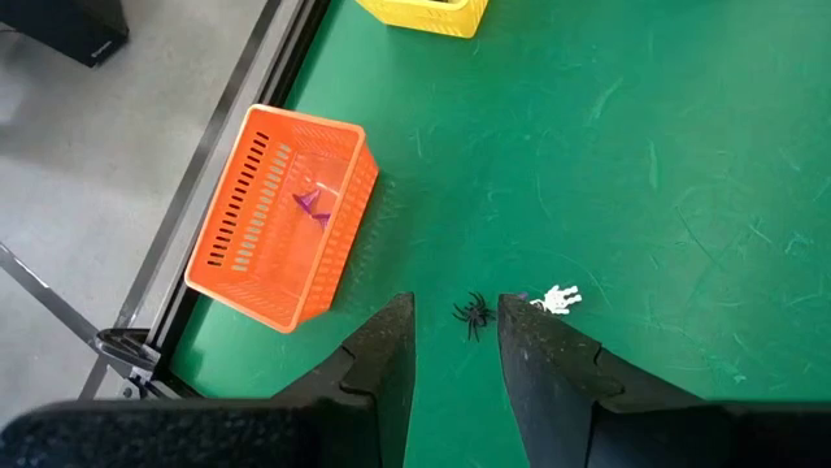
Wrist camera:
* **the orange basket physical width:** 11 cm
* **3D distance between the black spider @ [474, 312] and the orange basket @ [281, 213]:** 19 cm
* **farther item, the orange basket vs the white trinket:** the orange basket
